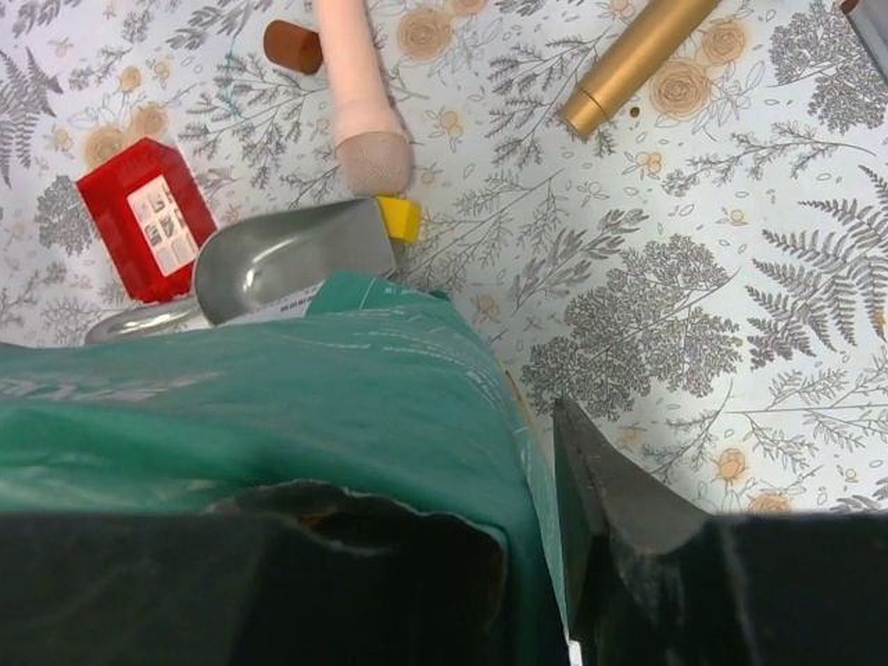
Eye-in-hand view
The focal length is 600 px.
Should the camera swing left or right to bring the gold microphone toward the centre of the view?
right
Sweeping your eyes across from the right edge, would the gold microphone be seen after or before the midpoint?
before
